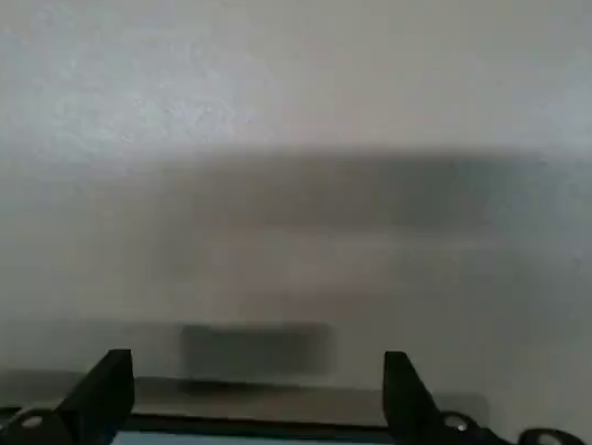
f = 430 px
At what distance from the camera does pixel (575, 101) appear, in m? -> 0.160
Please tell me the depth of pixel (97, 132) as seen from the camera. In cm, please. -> 15.6
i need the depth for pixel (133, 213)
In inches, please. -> 6.3
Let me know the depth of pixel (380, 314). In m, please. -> 0.170
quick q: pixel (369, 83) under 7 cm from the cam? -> Nope
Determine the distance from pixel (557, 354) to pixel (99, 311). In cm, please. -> 18.2
